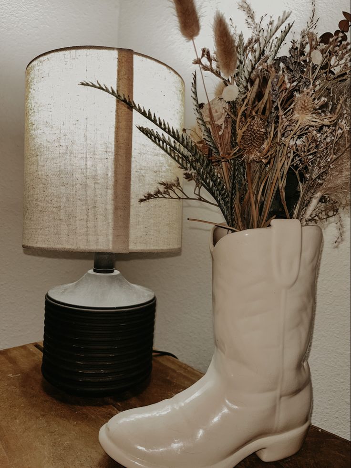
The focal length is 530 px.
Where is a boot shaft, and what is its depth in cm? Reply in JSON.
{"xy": [264, 304], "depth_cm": 48.1}
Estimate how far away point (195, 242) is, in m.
0.804
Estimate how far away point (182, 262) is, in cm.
83.6
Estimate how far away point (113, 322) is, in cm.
61.2
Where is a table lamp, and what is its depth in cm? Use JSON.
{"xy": [99, 208], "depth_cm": 57.6}
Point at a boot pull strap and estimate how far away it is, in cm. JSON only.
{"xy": [286, 250], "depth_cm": 48.0}
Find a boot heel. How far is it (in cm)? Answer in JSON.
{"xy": [283, 445], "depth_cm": 50.3}
